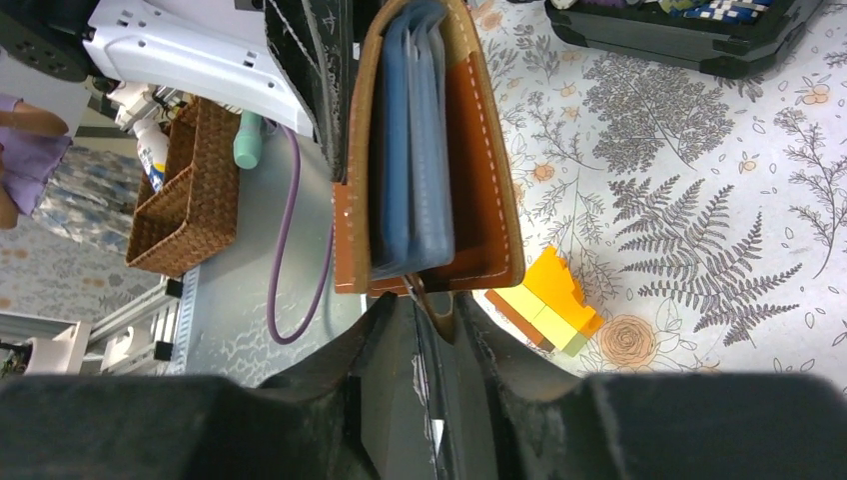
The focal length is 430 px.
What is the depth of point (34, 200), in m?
1.338
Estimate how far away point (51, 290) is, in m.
1.712
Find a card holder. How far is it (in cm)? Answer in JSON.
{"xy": [436, 230], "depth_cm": 9.4}
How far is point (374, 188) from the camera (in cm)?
9.9
